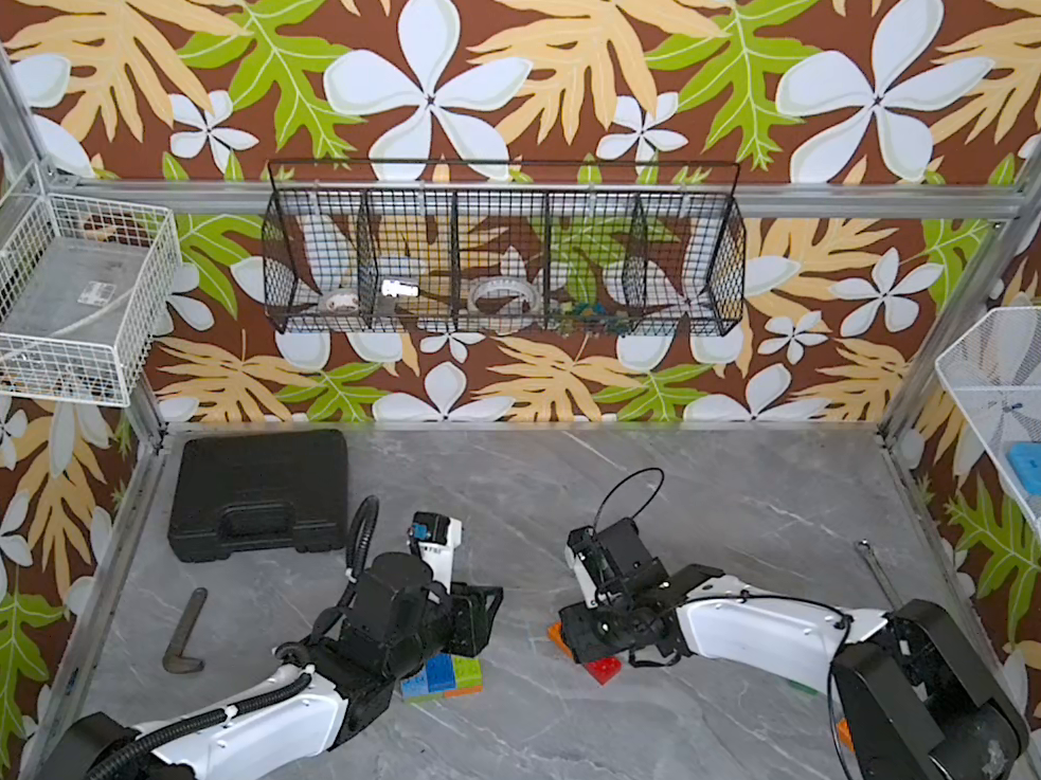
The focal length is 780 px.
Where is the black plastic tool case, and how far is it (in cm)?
(227, 495), 105.5 cm
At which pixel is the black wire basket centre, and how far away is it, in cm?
(606, 248), 98.6 cm
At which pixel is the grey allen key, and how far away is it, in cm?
(175, 658), 97.3 cm
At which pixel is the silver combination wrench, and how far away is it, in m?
(863, 545), 1.091 m
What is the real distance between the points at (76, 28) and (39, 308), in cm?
29.5
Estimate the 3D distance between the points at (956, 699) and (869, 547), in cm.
61.0
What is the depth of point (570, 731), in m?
0.924
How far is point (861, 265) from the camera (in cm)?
104.8
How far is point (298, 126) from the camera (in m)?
0.894
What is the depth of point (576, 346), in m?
1.163
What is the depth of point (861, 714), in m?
0.507
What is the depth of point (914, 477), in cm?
123.1
